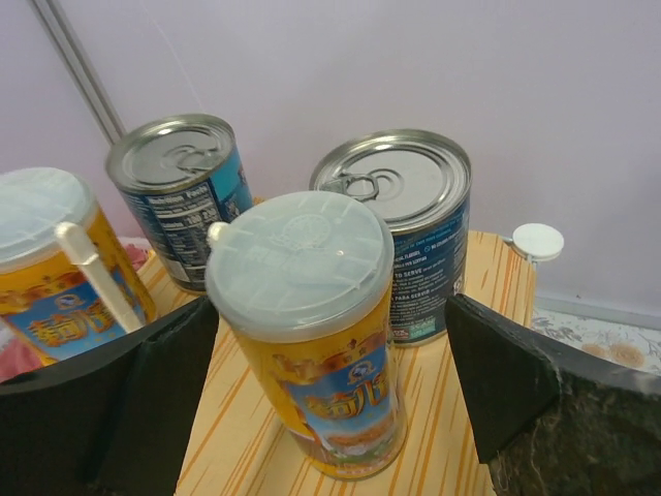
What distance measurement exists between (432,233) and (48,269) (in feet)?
0.575

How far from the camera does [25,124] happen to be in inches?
25.15

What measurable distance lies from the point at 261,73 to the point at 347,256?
0.537 metres

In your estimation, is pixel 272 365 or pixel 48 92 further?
pixel 48 92

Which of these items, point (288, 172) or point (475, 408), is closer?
point (475, 408)

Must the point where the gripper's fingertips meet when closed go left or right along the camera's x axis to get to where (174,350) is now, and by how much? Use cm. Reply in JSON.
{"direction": "left", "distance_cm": 4.2}

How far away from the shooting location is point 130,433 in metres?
0.086

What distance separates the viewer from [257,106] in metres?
0.627

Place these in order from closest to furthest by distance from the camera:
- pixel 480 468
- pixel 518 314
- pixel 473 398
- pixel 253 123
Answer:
pixel 473 398 → pixel 480 468 → pixel 518 314 → pixel 253 123

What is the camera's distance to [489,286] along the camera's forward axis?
0.283 m

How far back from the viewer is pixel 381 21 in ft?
1.580

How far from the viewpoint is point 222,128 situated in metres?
0.281

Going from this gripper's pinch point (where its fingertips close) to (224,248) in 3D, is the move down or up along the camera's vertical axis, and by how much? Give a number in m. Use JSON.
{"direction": "up", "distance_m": 0.020}

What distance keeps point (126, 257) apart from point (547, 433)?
21.1cm

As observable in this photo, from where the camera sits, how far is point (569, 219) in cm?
55.9

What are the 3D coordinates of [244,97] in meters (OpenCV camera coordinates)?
(-0.139, -0.240, 0.624)

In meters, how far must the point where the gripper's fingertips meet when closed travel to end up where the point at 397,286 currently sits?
0.078

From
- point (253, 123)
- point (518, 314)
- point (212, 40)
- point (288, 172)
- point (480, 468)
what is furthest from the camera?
point (288, 172)

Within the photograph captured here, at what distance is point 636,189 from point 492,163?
0.176 m

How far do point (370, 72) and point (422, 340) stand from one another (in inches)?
15.63

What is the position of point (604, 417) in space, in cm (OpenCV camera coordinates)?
(4.3, 2.6, 6.3)

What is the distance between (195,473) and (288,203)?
0.169 m

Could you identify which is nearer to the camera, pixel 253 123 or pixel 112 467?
pixel 112 467

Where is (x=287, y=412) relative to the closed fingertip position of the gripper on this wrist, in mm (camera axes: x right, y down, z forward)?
(-19, 50, 23)

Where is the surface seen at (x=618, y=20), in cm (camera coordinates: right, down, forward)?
(28.7, -23.5, 40.5)

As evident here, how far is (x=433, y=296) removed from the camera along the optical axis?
0.757 feet

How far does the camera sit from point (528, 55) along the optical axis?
1.479ft
